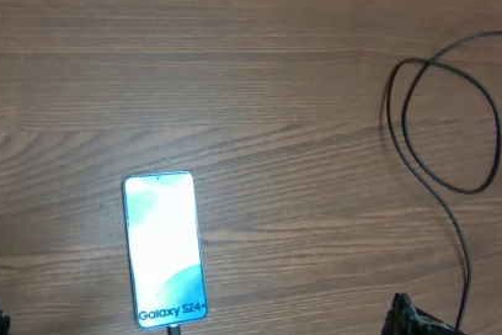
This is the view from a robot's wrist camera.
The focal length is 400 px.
If this photo were cut into a left photo and a right photo, which one, right or left, would the phone mostly be missing from? -> right
Hit the phone sideways toward the farthest side edge of the frame. Which way is that, right or left? -> right
